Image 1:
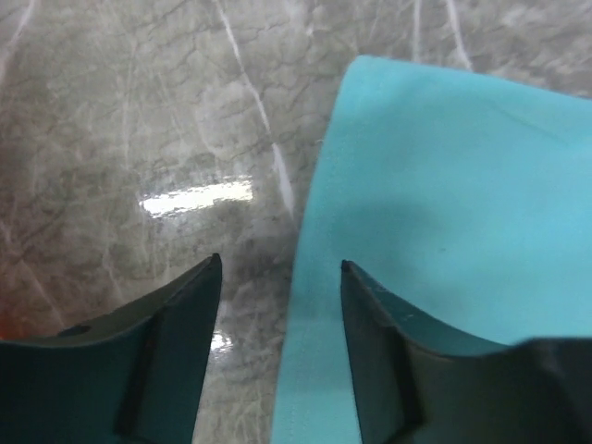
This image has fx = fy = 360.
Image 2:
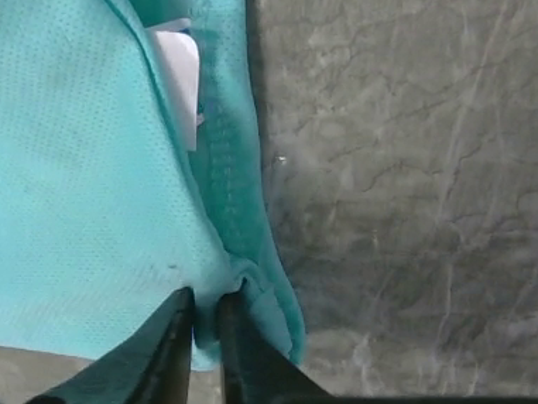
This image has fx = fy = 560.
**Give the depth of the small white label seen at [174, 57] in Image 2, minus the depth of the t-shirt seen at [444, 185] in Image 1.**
-4.0 cm

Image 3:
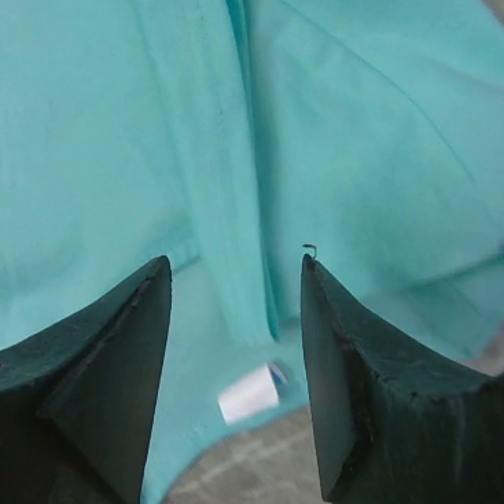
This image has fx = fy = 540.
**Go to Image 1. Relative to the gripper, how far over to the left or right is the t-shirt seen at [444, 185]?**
right by 7.4 cm

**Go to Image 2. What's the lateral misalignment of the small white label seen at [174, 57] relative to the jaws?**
left by 0.6 cm

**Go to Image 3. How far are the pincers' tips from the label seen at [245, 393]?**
~9.8 cm

